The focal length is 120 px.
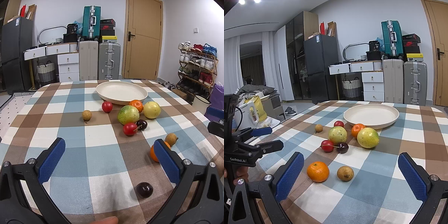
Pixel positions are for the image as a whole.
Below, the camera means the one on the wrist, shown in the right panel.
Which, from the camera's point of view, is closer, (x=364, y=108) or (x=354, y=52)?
(x=364, y=108)

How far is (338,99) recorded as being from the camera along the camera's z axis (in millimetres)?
2271

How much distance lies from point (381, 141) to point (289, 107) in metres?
2.282

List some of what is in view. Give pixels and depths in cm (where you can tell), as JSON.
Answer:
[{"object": "cream plate", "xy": [390, 116], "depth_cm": 38.0}, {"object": "mandarin", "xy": [358, 129]}, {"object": "checked tablecloth", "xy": [411, 127], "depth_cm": 29.9}, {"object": "green-yellow round fruit", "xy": [337, 135], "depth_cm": 26.5}, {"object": "red cherry", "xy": [327, 146], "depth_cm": 25.7}]

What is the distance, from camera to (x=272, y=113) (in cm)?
131.0

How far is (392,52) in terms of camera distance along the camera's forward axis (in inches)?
53.00

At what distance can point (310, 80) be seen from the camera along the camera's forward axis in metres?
2.395

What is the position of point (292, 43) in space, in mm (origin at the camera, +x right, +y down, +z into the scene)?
(-1170, -1774, 2404)

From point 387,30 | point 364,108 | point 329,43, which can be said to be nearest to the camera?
point 364,108

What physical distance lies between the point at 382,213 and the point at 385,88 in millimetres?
1691

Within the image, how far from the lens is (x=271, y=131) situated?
26.7 centimetres

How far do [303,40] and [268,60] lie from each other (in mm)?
1465

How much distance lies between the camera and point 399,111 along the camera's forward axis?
42.5cm

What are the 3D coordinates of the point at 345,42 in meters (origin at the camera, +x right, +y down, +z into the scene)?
(0.143, -1.473, 2.086)

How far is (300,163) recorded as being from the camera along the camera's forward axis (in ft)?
0.328

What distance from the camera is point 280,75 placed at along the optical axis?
120.30 inches

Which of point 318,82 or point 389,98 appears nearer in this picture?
point 389,98

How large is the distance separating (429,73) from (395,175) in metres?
2.089
